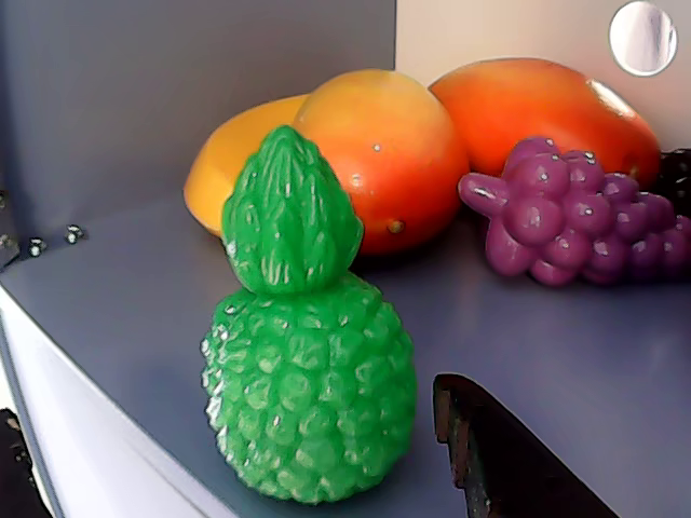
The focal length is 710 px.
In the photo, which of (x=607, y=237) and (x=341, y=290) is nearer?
(x=341, y=290)

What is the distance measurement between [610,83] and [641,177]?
0.076 metres

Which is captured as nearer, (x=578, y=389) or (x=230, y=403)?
(x=230, y=403)

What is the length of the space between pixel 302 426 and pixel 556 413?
0.076 metres

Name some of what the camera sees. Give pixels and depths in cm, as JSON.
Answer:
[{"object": "mango", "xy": [540, 108], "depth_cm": 26.2}, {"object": "orange fruit", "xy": [378, 151], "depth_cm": 21.7}, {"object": "green pineapple", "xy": [308, 378], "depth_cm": 12.4}]

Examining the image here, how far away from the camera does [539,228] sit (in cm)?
21.1

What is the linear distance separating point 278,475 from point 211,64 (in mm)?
214

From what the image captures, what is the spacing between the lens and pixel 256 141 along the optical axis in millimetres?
264

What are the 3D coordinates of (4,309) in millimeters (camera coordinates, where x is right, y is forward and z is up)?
(-129, 242, -19)

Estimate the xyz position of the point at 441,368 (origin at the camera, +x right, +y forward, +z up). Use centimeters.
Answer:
(1.9, 19.2, -3.1)

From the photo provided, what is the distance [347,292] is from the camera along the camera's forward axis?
0.133 metres

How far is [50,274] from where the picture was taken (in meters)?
0.248

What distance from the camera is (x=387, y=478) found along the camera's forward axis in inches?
6.04

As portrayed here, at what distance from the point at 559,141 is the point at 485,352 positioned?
0.092 metres

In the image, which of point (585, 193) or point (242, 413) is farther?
point (585, 193)

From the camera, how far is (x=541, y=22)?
1.045ft

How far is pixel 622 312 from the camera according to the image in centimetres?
22.1

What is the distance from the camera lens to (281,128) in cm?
12.9
